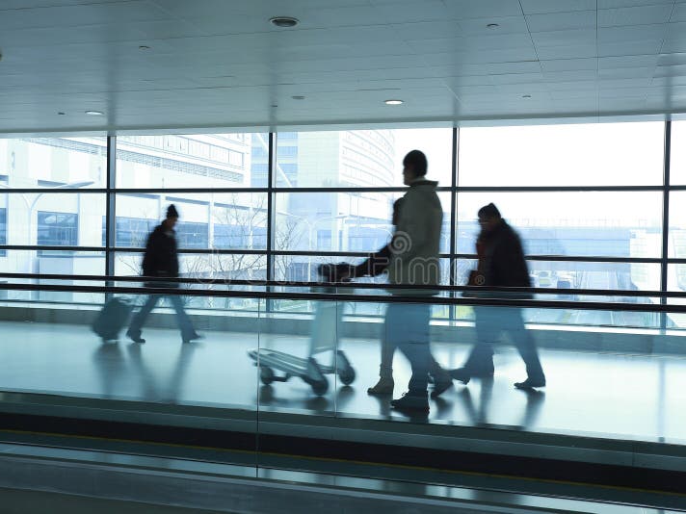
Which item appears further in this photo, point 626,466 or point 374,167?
point 374,167

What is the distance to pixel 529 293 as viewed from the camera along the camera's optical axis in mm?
4451

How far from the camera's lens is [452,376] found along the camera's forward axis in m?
3.85

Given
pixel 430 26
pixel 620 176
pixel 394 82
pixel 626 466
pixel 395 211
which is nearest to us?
pixel 626 466

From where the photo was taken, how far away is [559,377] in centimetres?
368

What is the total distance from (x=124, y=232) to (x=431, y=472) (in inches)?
367

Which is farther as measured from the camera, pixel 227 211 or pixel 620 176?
pixel 227 211

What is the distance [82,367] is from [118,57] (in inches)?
137

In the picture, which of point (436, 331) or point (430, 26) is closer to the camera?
point (436, 331)

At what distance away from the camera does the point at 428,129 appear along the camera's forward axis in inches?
418

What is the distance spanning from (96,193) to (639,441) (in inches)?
409

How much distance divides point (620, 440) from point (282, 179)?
8.19 m

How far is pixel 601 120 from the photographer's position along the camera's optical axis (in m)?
9.73

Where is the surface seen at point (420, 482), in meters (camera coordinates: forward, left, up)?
(3.62, -0.38, -1.10)

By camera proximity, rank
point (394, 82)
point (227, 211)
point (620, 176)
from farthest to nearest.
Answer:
point (227, 211) > point (620, 176) > point (394, 82)

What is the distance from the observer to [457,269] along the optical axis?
34.5 ft

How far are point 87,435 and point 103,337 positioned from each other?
60 centimetres

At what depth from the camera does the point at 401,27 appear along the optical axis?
5.79 m

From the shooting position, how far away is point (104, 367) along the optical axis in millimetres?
4500

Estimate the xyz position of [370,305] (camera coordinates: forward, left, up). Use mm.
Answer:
(3970, -147, -261)

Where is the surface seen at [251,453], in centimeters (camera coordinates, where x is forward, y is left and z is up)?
(402, 49, -107)

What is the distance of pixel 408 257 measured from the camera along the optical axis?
4690 mm

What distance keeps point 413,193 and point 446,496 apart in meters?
1.98
